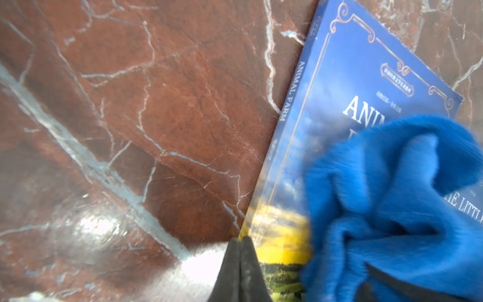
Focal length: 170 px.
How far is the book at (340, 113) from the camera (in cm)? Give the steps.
Actual size ≈ 16.9 cm
Endpoints: (240, 234), (400, 42)
Apparent size = √((400 - 240)² + (234 - 42)²) = 250 px
Depth = focal length × actual size / apparent size = 170 × 16.9 / 250 = 11.5 cm
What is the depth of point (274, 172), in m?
0.099
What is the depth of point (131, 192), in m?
0.082
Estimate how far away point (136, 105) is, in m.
0.078
